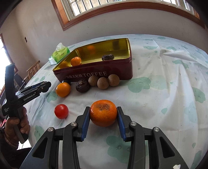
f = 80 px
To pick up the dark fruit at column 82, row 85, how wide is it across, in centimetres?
roughly 3.3 centimetres
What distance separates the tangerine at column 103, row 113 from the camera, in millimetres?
I'd estimate 100 millimetres.
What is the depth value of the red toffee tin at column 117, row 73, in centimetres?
16.5 centimetres.
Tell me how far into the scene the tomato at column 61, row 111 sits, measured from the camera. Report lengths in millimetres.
Somewhere near 134 millimetres.
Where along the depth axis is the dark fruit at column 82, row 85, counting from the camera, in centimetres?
The camera is 17.3 centimetres from the dark fruit at column 82, row 85.
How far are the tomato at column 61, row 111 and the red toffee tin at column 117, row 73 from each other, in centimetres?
13.8 centimetres
